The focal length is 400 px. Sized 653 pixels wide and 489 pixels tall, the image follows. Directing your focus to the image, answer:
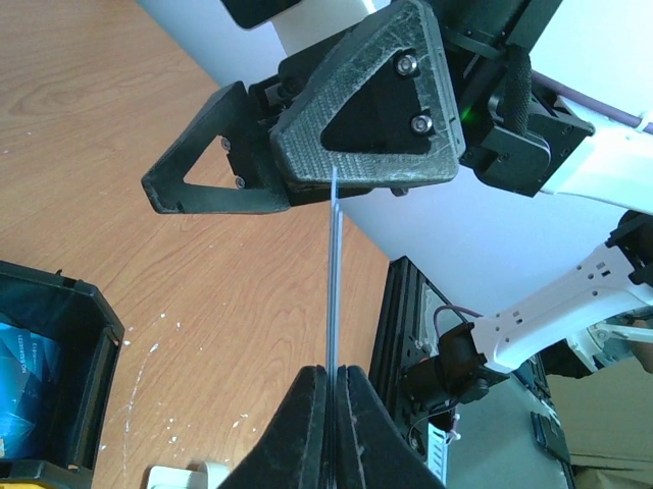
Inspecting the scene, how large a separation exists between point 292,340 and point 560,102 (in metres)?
0.37

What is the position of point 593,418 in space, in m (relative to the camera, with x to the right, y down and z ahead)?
(1.793, 1.146, 2.620)

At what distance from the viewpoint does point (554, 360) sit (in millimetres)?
1425

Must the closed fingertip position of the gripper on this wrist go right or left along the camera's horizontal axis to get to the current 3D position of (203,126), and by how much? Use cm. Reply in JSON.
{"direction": "left", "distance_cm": 5.2}

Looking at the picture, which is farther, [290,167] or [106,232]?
[106,232]

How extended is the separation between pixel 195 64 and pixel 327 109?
66.0 cm

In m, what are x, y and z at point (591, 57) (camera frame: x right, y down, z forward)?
(0.388, -0.273, 0.572)

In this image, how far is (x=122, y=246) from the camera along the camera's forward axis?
15.61 inches

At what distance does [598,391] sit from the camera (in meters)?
2.52

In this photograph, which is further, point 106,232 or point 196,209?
point 106,232

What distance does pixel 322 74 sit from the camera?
122 millimetres

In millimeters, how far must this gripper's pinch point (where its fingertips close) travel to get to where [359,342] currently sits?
505

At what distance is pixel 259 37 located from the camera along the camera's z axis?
0.69 metres

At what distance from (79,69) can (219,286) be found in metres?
0.32

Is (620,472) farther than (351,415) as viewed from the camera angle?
Yes

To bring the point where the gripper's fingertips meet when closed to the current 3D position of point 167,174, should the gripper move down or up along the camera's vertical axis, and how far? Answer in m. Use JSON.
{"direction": "up", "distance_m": 0.062}

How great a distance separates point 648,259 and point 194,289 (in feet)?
1.50

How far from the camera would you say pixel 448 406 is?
0.59 m

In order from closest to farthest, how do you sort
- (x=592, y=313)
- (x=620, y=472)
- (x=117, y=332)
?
(x=117, y=332) → (x=592, y=313) → (x=620, y=472)

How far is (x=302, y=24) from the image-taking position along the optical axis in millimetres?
177

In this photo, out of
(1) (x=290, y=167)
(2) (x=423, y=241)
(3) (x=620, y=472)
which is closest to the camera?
(1) (x=290, y=167)

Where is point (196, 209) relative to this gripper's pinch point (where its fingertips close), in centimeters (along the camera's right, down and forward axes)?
(-5.4, -5.0, 6.9)

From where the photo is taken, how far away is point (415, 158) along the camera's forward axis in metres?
0.14

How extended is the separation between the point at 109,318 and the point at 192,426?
12.6cm

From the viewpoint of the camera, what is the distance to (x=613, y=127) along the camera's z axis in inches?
10.48

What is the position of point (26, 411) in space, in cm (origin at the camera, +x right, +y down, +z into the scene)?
(-20.0, 11.2, 26.6)

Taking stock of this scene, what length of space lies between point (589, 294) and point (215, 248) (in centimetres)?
41.7
